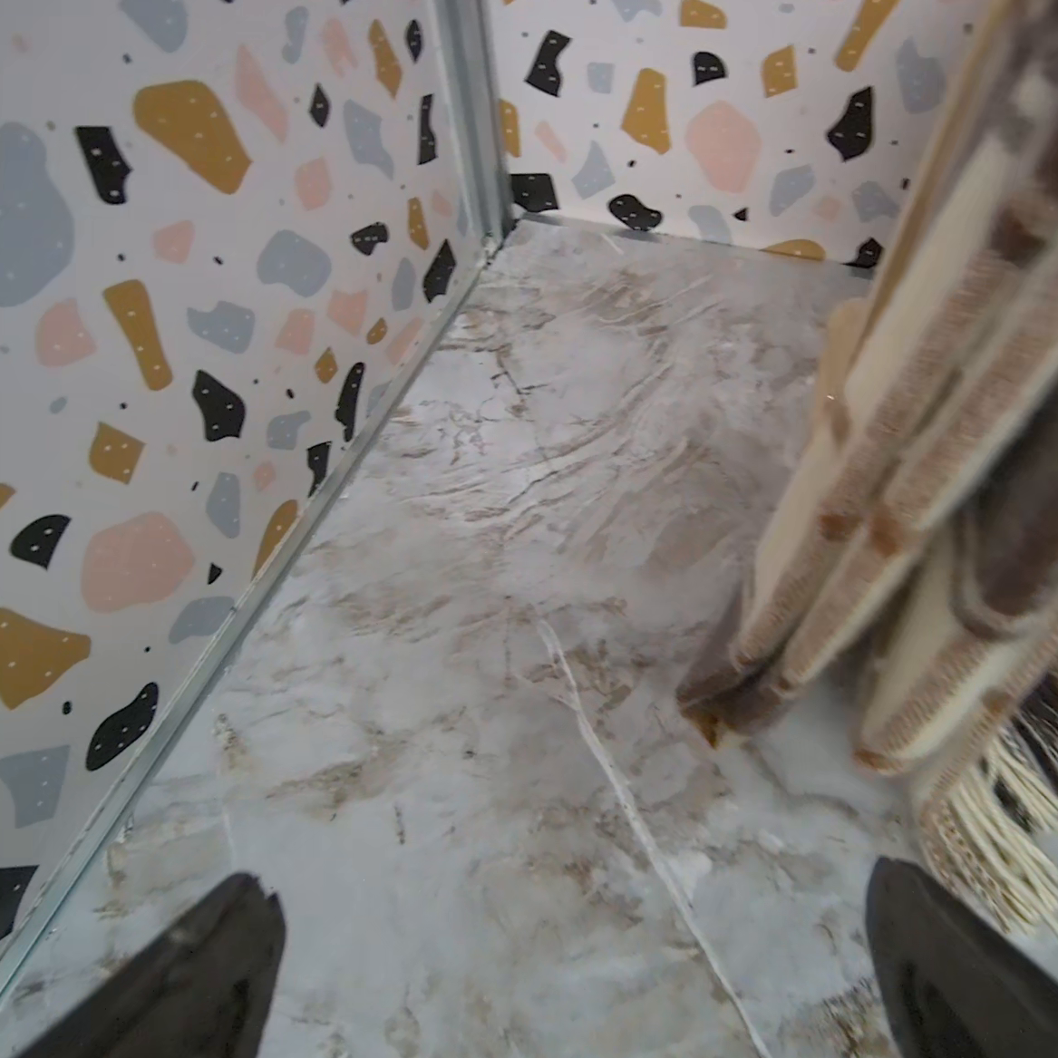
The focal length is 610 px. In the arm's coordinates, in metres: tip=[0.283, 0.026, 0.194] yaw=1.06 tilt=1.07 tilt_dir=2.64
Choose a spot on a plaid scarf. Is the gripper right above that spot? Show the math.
Plaid scarf: at (1033, 364)
Where the gripper would land: (578, 962)
Offset right in the picture ≈ 0.084 m
Offset up in the picture ≈ 0.077 m
Picture right, in the arm's axes = (cos(yaw), sin(yaw)) = (cos(1.06), sin(1.06)) = (0.489, 0.872)
Picture up, in the arm's axes = (-sin(yaw), cos(yaw)) = (-0.872, 0.489)
Move = offset right × picture right + offset up × picture up = 0.084 × (0.489, 0.872) + 0.077 × (-0.872, 0.489) = (-0.026, 0.111) m
New position = tip + move = (0.283, 0.026) + (-0.026, 0.111) = (0.257, 0.137) m
Distance to move = √((-0.026)² + 0.111²) = 0.114 m
Lined up (within 0.02 m)? 0.114 ≥ 0.02, so no
